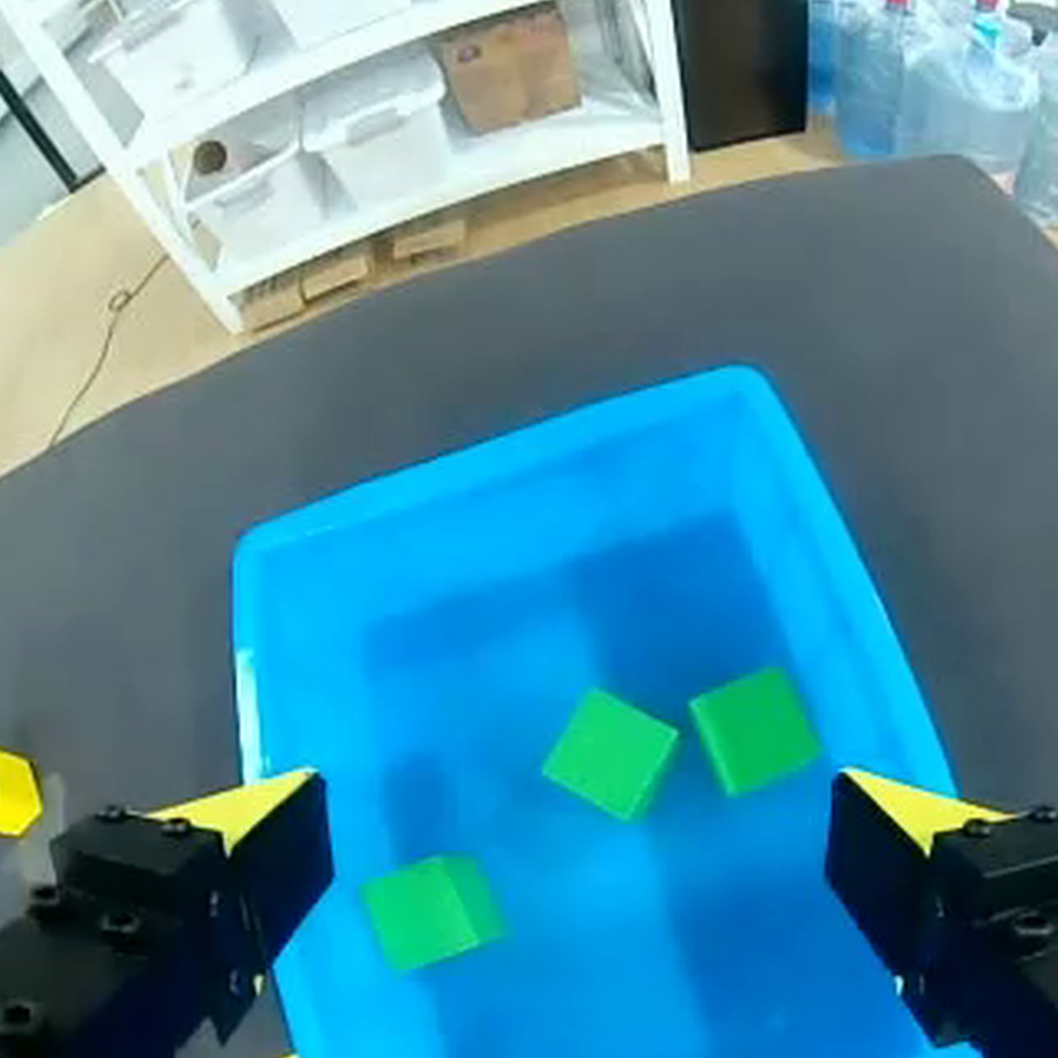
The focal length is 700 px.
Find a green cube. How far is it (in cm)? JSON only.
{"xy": [616, 750], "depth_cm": 19.0}
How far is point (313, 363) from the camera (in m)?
0.329
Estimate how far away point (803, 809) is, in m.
0.200
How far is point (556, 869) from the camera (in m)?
0.205
